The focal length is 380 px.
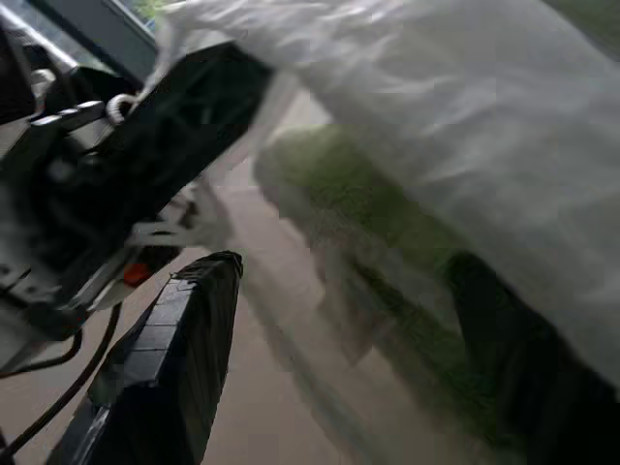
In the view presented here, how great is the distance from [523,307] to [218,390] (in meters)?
0.063

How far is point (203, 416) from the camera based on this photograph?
0.070m

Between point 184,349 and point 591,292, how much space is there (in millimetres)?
81

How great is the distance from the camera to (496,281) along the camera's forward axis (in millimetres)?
80

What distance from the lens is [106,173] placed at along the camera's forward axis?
11.5cm

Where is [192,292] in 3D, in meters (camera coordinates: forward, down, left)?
(0.073, 0.011, 0.021)

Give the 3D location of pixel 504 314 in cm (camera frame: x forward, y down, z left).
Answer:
(7.5, 1.6, -3.9)

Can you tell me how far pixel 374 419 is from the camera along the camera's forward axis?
14.2 centimetres

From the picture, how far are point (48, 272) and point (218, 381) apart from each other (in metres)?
0.079

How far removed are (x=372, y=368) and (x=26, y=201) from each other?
5.39 inches

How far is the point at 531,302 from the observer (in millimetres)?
80

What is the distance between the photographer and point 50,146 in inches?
4.40

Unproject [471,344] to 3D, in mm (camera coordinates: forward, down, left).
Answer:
(79, 23, -35)

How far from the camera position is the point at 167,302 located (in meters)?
0.071

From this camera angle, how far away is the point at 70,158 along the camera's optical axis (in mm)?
113

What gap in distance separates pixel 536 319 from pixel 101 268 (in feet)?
0.404

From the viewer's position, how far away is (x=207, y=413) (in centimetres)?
7.2
